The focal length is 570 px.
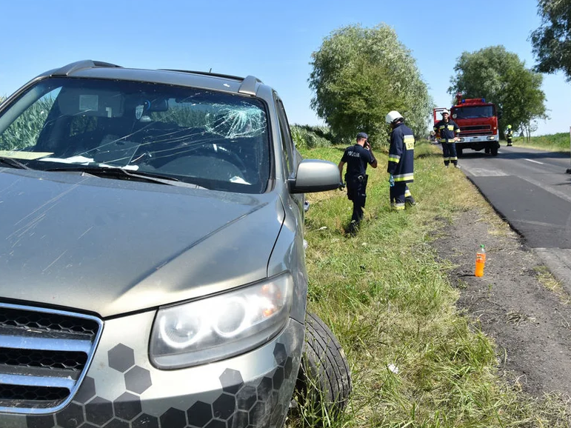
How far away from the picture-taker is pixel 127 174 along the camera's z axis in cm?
288

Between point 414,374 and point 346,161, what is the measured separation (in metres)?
6.52

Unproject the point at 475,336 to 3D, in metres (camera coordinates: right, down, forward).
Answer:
(1.38, 0.89, 4.06)

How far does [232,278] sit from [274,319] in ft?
0.70

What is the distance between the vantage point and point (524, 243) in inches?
283

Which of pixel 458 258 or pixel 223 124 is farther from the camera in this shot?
pixel 458 258

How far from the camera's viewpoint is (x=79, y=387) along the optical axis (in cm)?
176

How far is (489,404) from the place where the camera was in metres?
3.08

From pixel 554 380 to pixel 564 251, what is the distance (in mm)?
3702

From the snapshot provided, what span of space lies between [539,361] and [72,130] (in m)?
3.26

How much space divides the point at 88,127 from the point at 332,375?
1.92 metres

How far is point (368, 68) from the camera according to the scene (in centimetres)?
3963

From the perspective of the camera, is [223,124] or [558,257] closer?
[223,124]

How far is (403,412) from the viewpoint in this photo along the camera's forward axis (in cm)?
301

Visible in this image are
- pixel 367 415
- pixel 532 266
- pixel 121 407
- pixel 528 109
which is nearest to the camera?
pixel 121 407

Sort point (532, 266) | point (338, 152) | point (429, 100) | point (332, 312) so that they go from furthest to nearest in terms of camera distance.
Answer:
point (429, 100) → point (338, 152) → point (532, 266) → point (332, 312)

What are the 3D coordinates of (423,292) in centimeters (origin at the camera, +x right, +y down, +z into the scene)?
(121, 69, 492)

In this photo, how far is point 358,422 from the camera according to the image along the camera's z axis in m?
2.93

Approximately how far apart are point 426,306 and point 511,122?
77.3 meters

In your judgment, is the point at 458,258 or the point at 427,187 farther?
the point at 427,187

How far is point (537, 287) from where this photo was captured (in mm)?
5321

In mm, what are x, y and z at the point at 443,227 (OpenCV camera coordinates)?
(2481, 215, 8828)

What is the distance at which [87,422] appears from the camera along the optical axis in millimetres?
1740
